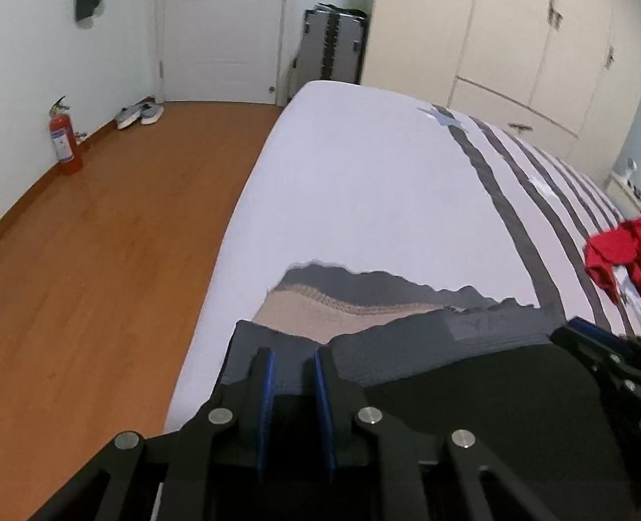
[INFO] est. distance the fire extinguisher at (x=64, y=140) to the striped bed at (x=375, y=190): 1403 mm
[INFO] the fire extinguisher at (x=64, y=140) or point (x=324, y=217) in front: point (x=324, y=217)
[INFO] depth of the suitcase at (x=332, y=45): 1069 mm
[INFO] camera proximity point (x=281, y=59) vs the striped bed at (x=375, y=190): the striped bed at (x=375, y=190)
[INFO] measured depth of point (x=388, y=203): 304 mm
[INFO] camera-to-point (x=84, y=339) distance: 586 mm
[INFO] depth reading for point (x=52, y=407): 443 mm
